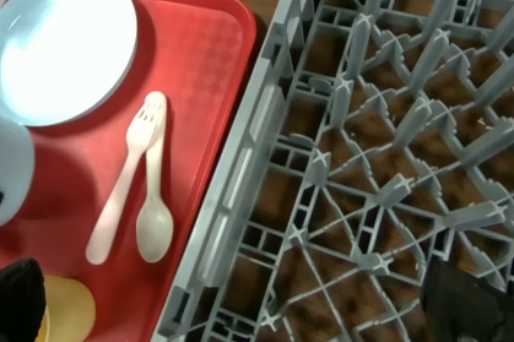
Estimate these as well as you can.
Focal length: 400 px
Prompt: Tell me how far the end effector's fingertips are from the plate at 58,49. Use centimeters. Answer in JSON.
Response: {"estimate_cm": 40.8}

